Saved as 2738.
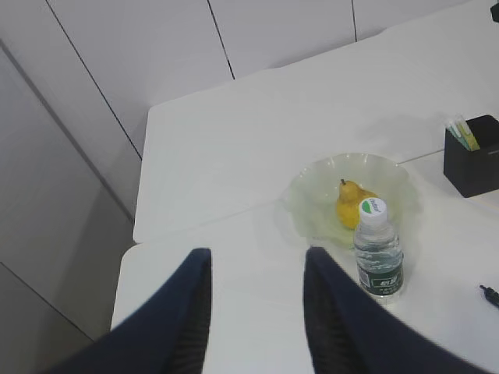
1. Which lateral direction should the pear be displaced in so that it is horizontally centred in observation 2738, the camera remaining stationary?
left
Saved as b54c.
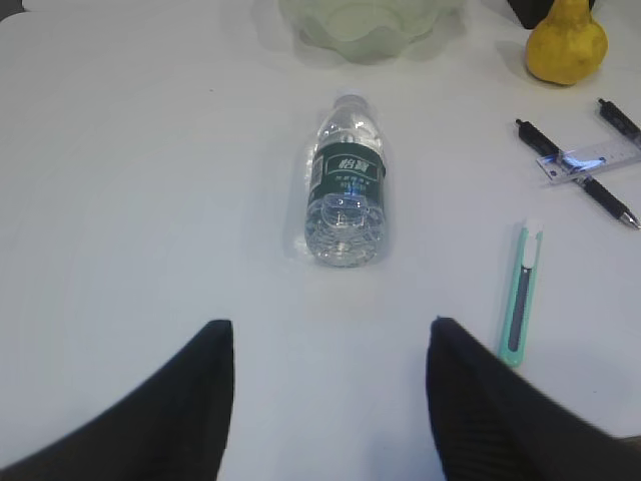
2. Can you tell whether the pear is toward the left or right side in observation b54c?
right
